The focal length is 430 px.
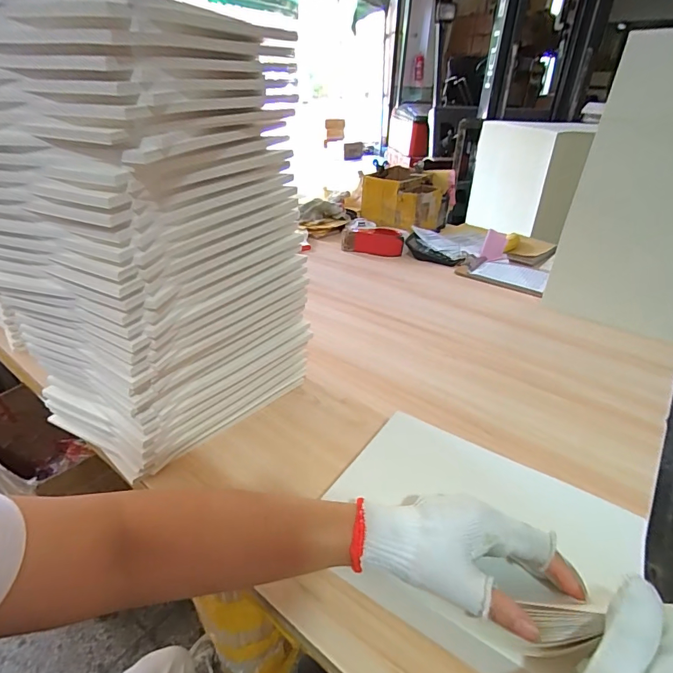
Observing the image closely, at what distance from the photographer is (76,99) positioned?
11.62 inches

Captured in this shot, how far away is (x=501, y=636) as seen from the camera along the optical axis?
304mm

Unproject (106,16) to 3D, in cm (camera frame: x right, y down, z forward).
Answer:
(-14.1, -19.6, 26.2)

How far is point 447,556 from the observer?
31.0cm

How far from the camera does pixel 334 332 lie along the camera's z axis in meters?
0.786

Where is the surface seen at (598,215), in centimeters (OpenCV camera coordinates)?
(47.3, -21.9, 77.4)

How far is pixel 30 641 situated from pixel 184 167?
1.258 metres

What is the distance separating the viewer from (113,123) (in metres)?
0.294

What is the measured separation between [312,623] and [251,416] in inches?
10.57

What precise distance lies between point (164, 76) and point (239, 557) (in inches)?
14.10

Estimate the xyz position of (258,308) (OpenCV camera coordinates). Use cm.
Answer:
(-9.4, -3.3, 51.3)

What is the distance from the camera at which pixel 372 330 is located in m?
0.790

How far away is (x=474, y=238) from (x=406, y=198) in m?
0.230

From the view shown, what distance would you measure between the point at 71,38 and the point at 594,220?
0.820 meters

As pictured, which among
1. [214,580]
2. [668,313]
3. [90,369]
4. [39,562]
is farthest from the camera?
[668,313]

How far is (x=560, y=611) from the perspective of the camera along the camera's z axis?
28.3cm

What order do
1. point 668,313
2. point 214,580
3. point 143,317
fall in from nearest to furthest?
point 214,580 < point 143,317 < point 668,313

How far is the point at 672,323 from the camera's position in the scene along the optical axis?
2.507 ft

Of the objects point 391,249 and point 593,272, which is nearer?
point 593,272

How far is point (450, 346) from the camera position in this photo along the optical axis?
748 mm

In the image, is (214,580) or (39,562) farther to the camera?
(214,580)

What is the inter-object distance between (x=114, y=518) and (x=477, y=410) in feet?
1.520

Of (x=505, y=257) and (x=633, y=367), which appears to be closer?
(x=633, y=367)
